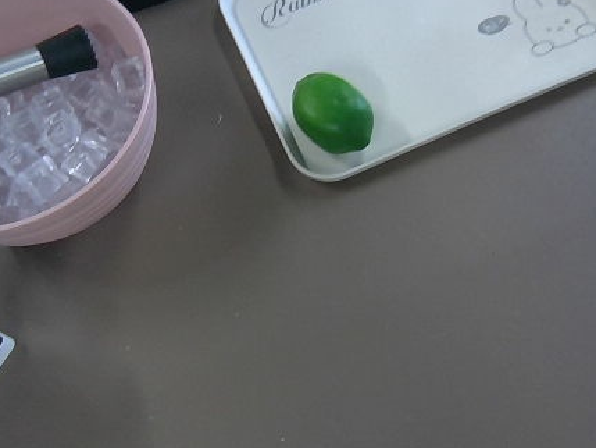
- distance from the surface at [21, 102] to the surface at [403, 96]?
- The distance is about 11.4 inches.
- How far into the scene is the surface at [143, 188], counting from the camera?
- Estimated at 20.2 inches.
- how far away is the surface at [500, 169] from the camera in this shot
- Close to 19.4 inches.
- Distance of the surface at [568, 152] from the lens?
- Looks like 19.4 inches.
- Given 40 inches, is the surface at [122, 344] nearer the camera than that? Yes or no?
- Yes
- How much distance lies between the surface at [568, 152] and the surface at [500, 169], point to point?
- Just about 2.2 inches.
